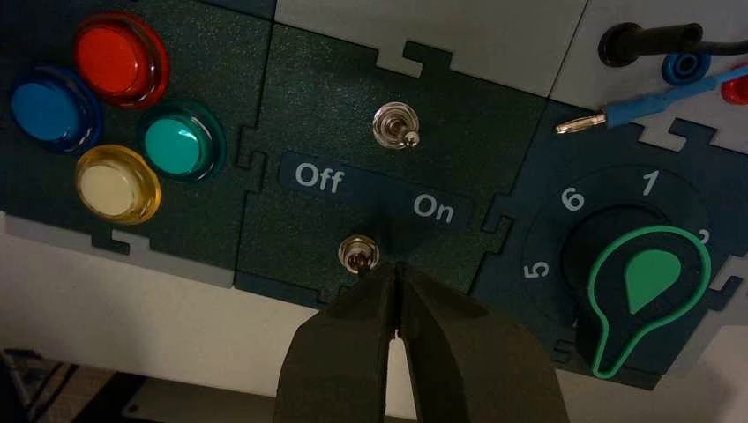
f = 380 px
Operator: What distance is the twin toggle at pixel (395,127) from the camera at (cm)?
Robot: 13.6 cm, roughly.
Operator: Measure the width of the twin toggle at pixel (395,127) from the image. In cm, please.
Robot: 1.7 cm
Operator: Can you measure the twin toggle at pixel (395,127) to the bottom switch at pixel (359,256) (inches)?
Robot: About 2.1 in, straight-line.
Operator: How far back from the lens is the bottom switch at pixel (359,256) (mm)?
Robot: About 153 mm.
